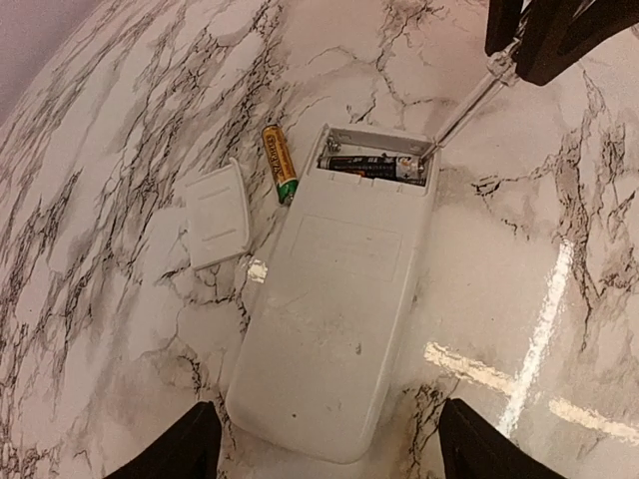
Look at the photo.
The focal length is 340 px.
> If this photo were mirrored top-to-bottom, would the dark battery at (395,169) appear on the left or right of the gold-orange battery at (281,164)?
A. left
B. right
B
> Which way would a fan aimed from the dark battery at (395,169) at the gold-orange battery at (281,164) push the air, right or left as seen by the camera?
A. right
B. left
B
